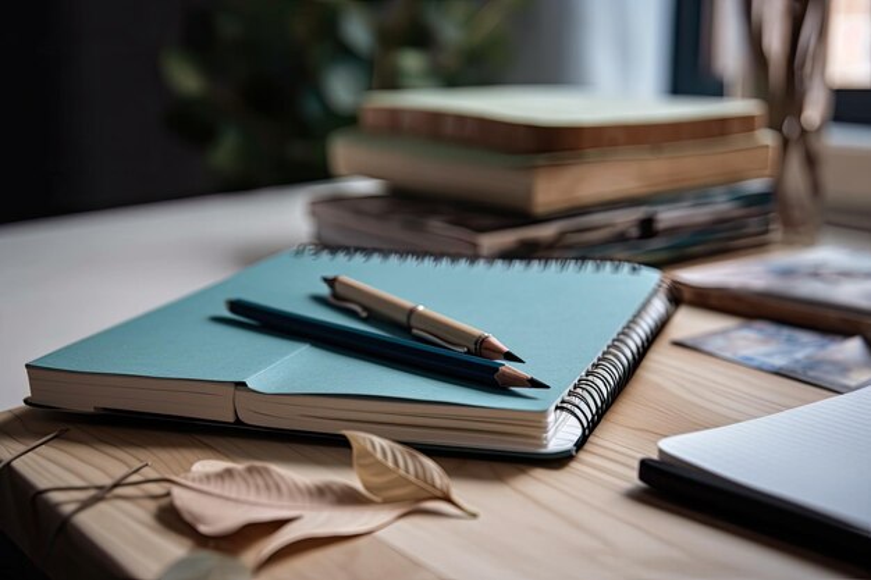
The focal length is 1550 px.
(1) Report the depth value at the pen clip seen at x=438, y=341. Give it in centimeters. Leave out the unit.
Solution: 52
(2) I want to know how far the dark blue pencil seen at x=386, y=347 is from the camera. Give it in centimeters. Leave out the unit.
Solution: 50
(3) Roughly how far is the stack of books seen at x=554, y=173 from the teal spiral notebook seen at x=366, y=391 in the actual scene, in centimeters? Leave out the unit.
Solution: 22
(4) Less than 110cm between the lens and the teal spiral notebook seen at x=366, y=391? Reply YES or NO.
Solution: YES
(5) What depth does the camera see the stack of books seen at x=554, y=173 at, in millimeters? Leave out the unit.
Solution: 665
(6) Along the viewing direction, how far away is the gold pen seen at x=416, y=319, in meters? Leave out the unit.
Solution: 0.53
